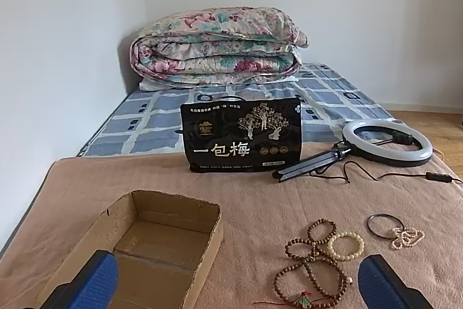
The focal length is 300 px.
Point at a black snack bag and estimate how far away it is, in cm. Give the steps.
Pixel: (227, 135)
Opposite edges: (183, 135), (301, 133)
Apparent size = √((301 − 183)² + (135 − 133)²) = 118 px
Physical size ≈ 23.6 cm
Depth = focal length × physical size ÷ apparent size = 300 × 23.6 ÷ 118 = 60.0 cm
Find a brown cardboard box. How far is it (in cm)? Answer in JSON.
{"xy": [163, 240], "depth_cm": 44.9}
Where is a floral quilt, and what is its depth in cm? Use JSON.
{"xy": [240, 44], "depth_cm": 114.9}
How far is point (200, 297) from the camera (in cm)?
36.5
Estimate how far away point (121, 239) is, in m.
0.447
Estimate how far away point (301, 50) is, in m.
1.623
